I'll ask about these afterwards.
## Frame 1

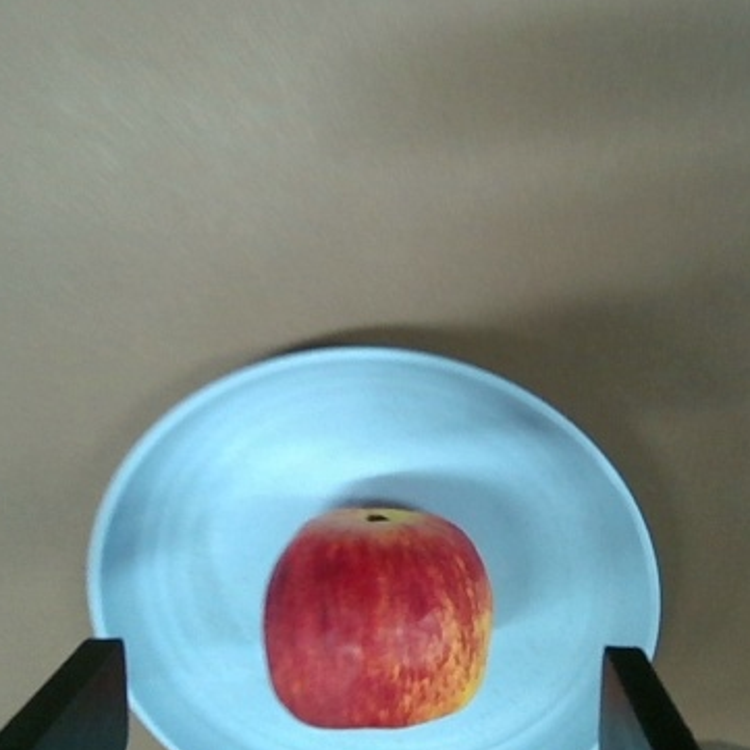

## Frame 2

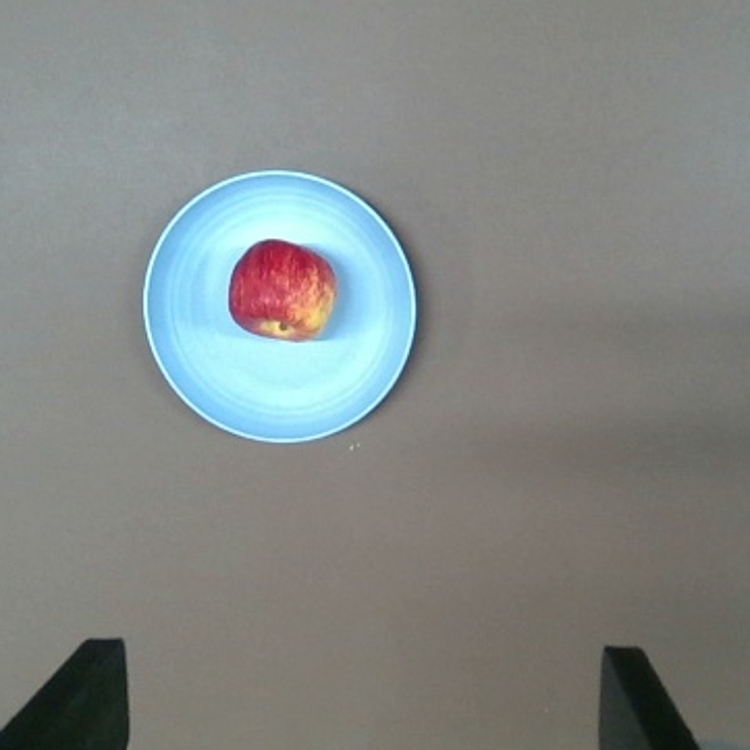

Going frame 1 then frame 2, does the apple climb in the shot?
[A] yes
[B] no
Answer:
A
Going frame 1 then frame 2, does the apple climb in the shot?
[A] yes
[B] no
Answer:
A
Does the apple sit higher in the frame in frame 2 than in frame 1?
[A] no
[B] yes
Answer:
B
